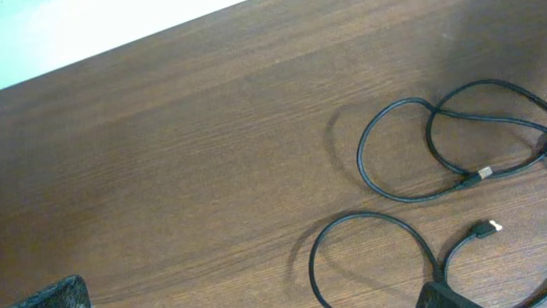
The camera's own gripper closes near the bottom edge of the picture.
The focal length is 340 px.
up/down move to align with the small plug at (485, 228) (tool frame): Down 14.2 centimeters
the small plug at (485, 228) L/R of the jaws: Right
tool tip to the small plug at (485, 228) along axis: 24.0 centimeters
